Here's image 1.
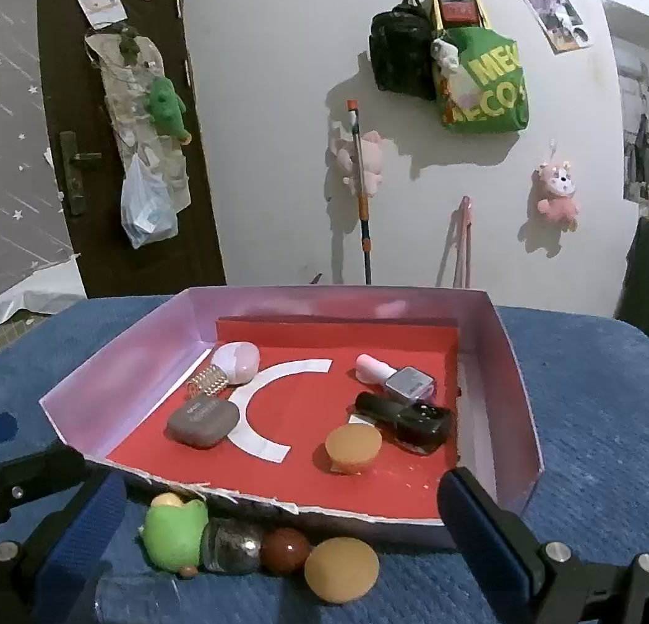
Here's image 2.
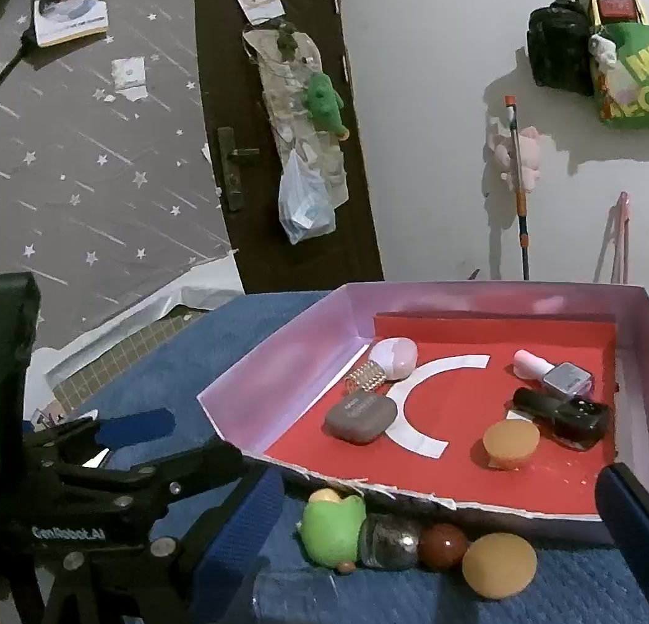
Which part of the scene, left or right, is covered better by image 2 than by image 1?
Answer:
Left.
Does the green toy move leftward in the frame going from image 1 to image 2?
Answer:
No.
